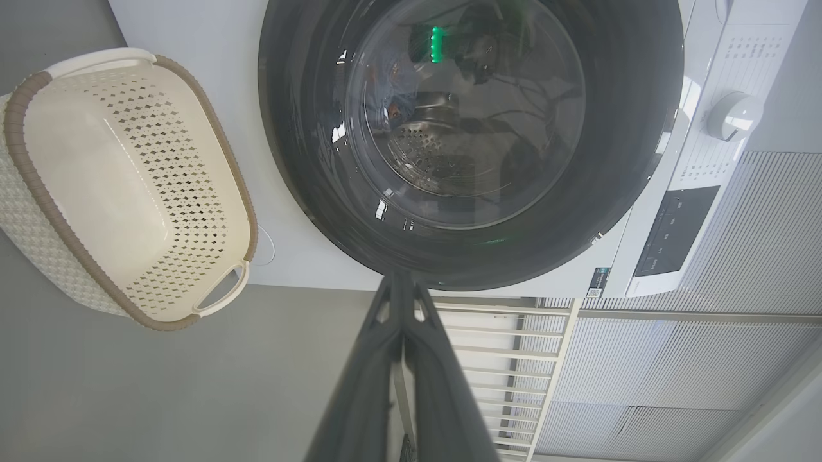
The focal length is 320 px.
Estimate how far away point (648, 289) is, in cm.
49.3
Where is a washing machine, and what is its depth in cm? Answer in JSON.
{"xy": [463, 133], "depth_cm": 42.1}
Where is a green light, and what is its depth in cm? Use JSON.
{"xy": [438, 31], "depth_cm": 36.3}
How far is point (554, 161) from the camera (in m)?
0.395
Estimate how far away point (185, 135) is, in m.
0.425
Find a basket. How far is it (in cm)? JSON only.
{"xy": [126, 212], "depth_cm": 42.6}
